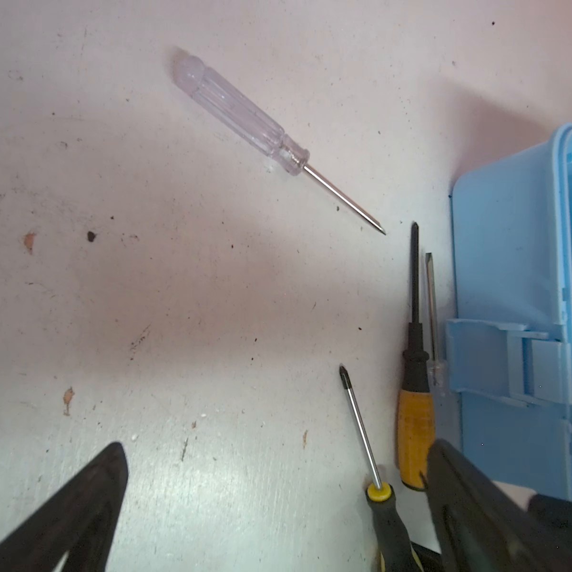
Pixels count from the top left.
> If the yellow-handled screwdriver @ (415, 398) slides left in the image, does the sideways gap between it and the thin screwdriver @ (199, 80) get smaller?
Yes
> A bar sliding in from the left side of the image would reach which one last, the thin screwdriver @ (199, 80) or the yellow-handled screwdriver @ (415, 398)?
The yellow-handled screwdriver
